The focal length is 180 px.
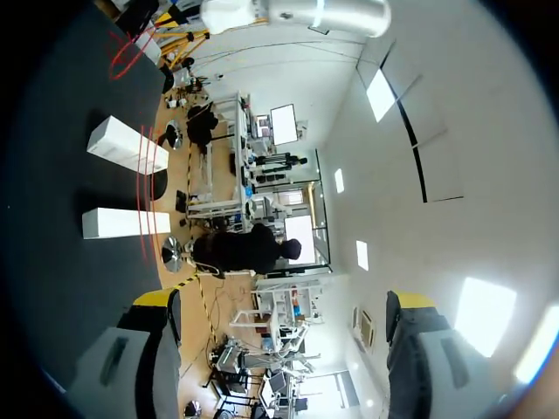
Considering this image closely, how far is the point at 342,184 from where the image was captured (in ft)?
14.844

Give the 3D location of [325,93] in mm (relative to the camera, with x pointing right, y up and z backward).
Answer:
(828, 2401, -3060)

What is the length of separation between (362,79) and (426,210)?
228.1 centimetres

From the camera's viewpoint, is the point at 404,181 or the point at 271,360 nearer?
the point at 404,181

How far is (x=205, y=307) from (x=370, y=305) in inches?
117.42

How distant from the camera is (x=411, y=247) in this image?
179.7cm

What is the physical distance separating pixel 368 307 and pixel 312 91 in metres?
4.483

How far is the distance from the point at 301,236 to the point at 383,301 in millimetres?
1876

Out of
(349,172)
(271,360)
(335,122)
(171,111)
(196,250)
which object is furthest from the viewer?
(335,122)

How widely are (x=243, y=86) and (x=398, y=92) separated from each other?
2489mm

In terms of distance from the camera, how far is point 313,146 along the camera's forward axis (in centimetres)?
589.6

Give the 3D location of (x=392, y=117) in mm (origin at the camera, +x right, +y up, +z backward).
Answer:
(1353, 1199, -1771)

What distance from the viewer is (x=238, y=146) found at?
2.007 m

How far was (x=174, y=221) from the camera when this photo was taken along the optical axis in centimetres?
174.0

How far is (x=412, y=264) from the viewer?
1.770 meters

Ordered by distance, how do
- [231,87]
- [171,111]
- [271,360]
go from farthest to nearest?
[231,87] > [271,360] > [171,111]

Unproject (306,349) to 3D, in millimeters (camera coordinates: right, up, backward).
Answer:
(670, -4114, -4433)

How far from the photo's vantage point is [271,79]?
2.546 meters

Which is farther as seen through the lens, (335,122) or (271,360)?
(335,122)

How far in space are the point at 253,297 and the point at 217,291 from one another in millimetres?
2078

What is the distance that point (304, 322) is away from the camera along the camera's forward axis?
237.8 cm

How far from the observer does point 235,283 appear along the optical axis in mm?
3355
